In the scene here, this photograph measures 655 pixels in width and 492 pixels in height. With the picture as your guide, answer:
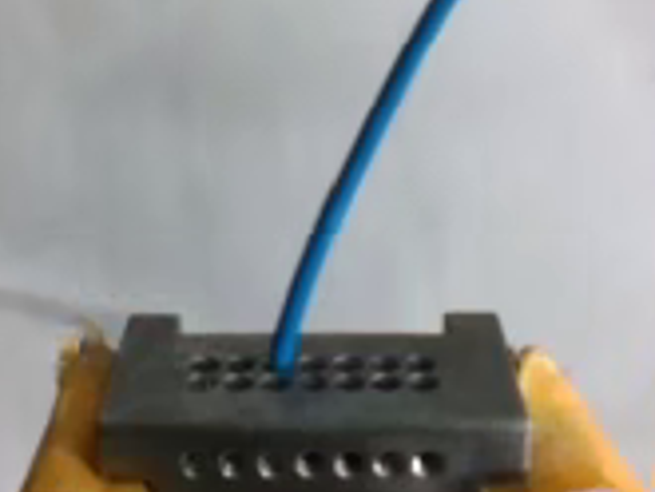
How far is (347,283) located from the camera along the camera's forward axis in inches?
15.36

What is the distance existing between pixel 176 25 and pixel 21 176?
90mm

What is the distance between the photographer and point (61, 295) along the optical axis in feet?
1.44

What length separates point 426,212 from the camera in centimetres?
36.9

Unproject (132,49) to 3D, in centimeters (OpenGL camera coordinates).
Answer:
(-6.3, 6.3, -38.3)

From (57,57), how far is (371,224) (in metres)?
0.12

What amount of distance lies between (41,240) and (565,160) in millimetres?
193

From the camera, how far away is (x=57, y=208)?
0.42 m

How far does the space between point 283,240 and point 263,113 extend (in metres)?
0.04

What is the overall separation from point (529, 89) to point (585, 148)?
0.02 m

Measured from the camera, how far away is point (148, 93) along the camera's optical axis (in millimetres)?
388

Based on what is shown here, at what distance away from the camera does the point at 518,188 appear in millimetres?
355

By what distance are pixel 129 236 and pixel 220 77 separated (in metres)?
0.07

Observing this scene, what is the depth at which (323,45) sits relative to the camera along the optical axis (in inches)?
14.13

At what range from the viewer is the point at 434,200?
14.43 inches

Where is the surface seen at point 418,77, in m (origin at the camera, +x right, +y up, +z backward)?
(0.027, 0.050, -0.352)

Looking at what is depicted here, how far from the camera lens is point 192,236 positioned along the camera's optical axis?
406 millimetres

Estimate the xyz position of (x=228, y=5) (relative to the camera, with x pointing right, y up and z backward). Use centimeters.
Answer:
(-3.0, 7.4, -36.4)
